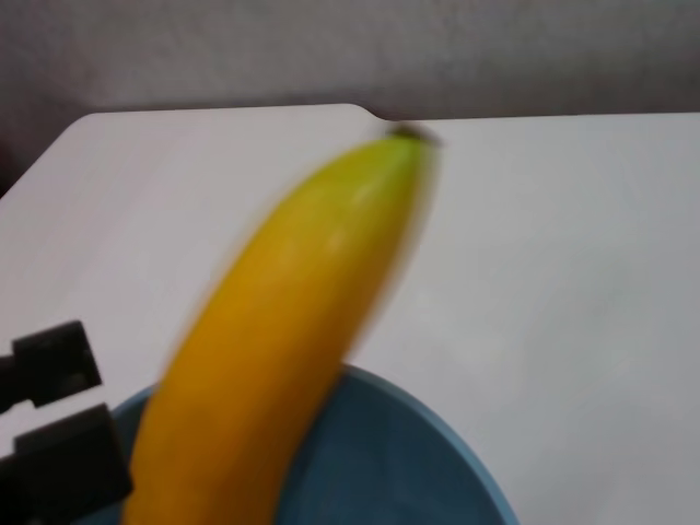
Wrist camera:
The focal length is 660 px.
From the camera, how far is the point at [256, 151] (cm)?
57.0 centimeters.
From the camera, how far is the point at [678, 127] (cm)?
40.6 centimeters.
From the camera, how far is the point at [166, 107] (cm)?
65.4 centimeters.
From the camera, how far is the point at [55, 223] (cm)?
62.1 centimeters.
